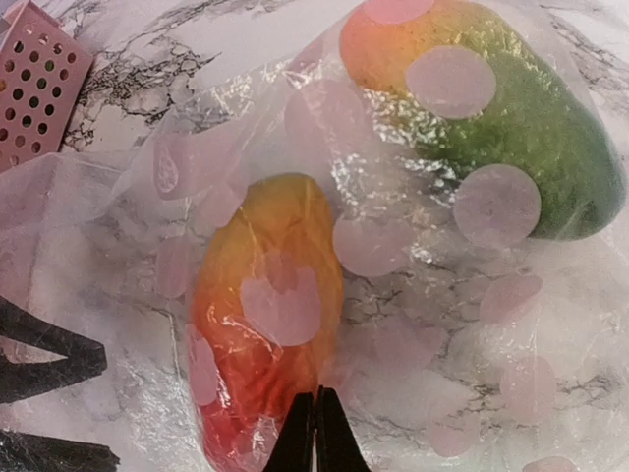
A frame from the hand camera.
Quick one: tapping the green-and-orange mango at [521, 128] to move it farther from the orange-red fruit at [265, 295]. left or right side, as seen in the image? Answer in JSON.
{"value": "left"}

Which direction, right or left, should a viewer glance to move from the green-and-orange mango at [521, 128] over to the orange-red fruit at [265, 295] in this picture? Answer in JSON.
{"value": "left"}

